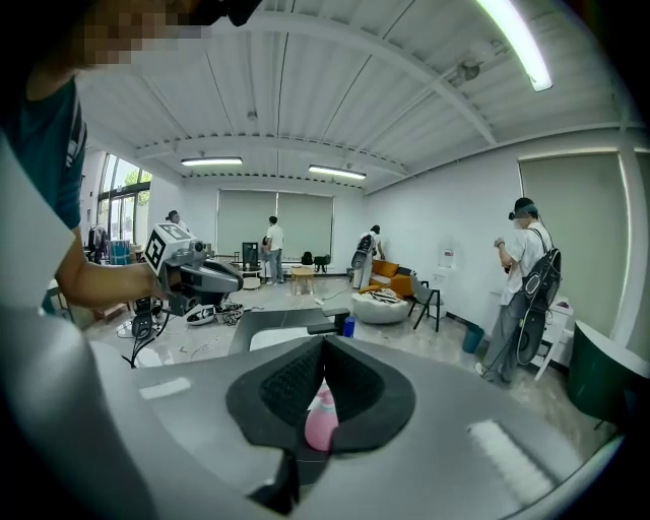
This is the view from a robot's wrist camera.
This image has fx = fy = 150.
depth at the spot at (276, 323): 81.4 centimetres
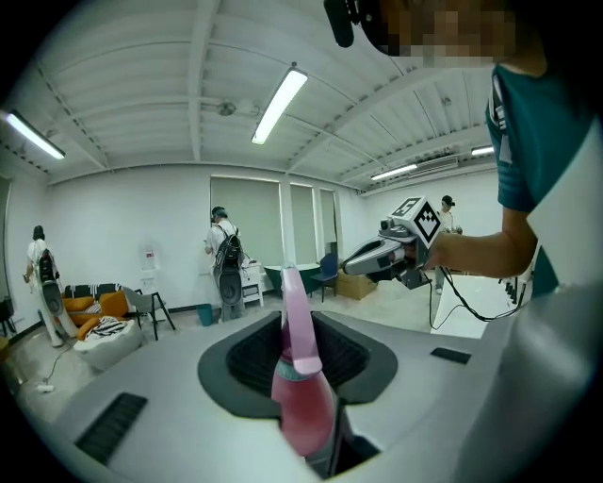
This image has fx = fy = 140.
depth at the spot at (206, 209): 254.4 centimetres
